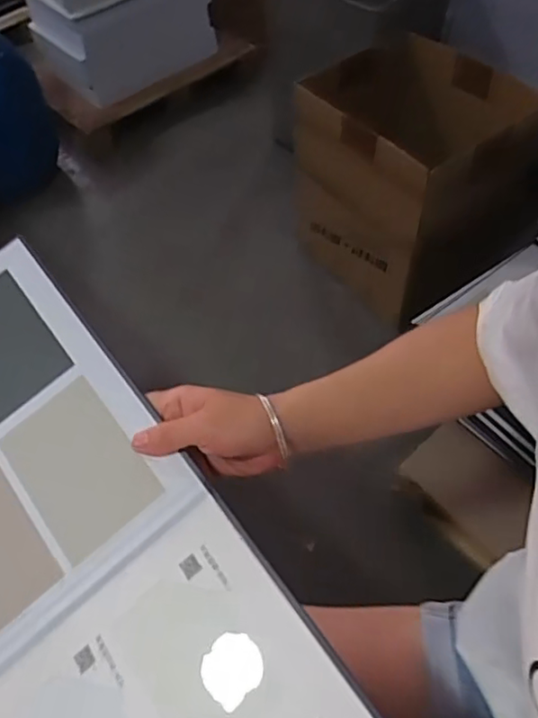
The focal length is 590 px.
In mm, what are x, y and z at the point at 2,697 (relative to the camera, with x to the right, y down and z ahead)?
(-173, 217, 397)

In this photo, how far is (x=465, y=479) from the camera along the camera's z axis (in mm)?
1175

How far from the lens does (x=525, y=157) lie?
1.301m

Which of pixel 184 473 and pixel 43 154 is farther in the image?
pixel 43 154

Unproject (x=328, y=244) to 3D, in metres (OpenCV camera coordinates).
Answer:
(0.158, -0.307, 1.545)

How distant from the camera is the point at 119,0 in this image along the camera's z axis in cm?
184.1

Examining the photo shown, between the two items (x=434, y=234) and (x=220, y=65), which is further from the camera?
(x=220, y=65)

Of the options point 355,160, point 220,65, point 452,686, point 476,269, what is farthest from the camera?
point 220,65

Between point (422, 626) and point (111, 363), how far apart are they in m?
0.376

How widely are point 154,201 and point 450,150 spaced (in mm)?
1248

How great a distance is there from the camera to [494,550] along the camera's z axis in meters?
1.162

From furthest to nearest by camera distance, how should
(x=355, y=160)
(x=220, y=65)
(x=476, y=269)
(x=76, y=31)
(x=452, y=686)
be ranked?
(x=220, y=65), (x=76, y=31), (x=476, y=269), (x=355, y=160), (x=452, y=686)

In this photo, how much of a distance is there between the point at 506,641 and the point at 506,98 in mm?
1135

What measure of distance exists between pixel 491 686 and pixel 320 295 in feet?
3.761

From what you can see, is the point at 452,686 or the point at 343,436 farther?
the point at 452,686

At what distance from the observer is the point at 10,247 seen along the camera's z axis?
0.480 meters

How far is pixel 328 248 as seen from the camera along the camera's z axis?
1.553 meters

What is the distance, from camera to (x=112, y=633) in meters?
0.399

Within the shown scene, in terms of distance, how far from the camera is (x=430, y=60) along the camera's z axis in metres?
1.397

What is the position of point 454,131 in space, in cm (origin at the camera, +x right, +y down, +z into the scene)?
(36.1, -44.3, 112.4)

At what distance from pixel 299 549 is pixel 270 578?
3.025 ft

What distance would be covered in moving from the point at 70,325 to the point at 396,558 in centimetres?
103.8

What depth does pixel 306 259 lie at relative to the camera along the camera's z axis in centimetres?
157.9
